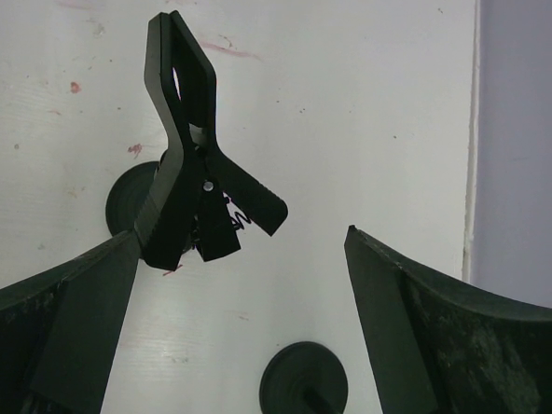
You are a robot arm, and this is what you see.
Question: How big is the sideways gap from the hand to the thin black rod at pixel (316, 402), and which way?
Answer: The arm's lateral step to align the jaws with the thin black rod at pixel (316, 402) is 7.2 cm to the right.

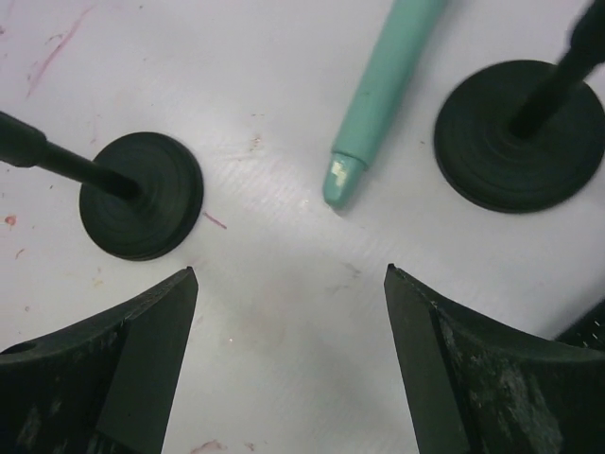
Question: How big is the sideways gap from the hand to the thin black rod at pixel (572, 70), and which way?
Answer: The arm's lateral step to align the jaws with the thin black rod at pixel (572, 70) is 13.4 cm to the right.

